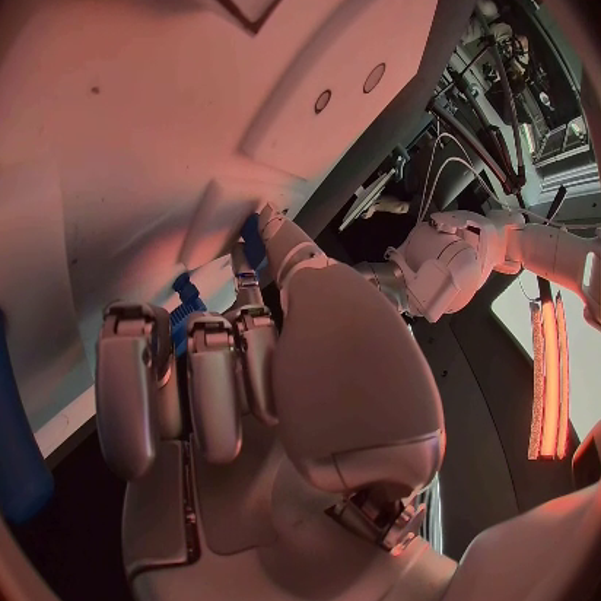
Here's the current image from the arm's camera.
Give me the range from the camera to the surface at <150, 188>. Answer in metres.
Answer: It's 0.056 m away.
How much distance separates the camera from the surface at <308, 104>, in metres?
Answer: That's 0.079 m.
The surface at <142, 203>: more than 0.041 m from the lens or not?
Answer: yep
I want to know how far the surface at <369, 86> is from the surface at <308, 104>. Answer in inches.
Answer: Roughly 2.5 in in a straight line.
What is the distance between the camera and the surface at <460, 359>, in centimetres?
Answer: The depth is 174.3 cm.
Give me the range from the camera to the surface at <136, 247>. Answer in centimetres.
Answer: Somewhere near 6.8 cm.
